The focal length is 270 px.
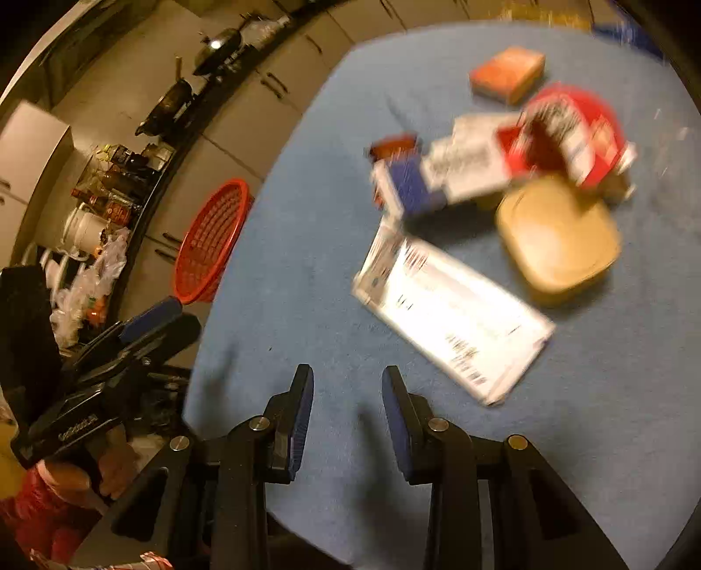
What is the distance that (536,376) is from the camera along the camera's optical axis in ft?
0.372

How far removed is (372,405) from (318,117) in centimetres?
35.6

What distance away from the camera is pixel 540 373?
11.3 cm

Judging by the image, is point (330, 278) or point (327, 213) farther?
point (327, 213)

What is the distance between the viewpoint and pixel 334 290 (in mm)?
201

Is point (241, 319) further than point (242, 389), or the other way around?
point (241, 319)

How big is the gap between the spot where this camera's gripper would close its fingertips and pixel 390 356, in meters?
0.044

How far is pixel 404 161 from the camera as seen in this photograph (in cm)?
13.4

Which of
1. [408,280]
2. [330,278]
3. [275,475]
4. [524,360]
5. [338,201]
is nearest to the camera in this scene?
[275,475]

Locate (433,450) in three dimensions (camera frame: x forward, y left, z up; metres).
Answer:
(0.072, -0.028, -0.046)

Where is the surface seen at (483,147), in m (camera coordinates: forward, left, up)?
(0.116, -0.077, 0.086)

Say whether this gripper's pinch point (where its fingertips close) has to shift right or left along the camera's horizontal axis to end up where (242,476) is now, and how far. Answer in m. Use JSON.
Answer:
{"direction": "left", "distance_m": 0.027}

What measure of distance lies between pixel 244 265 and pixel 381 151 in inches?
7.19

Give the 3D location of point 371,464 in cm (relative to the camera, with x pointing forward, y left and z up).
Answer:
(14.6, -1.6, -10.2)

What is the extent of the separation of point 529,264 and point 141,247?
914mm

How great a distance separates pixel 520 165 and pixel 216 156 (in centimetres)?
95.0

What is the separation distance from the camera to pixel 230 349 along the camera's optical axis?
0.813ft

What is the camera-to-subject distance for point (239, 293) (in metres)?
0.265

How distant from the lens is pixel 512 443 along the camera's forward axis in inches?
2.57

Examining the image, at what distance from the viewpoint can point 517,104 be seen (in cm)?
15.6

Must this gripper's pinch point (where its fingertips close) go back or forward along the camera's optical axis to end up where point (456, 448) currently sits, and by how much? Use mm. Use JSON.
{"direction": "back", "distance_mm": 62}

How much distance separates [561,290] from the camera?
0.316 feet

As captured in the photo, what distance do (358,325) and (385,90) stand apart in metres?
0.290

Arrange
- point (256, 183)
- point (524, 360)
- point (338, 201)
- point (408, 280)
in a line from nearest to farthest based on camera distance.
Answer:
1. point (524, 360)
2. point (408, 280)
3. point (338, 201)
4. point (256, 183)

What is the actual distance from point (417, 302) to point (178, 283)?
15.55 inches

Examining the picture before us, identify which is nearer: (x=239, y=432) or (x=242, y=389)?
(x=239, y=432)

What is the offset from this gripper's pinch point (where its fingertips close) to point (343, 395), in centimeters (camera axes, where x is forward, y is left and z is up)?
(4.3, 0.2, -2.6)
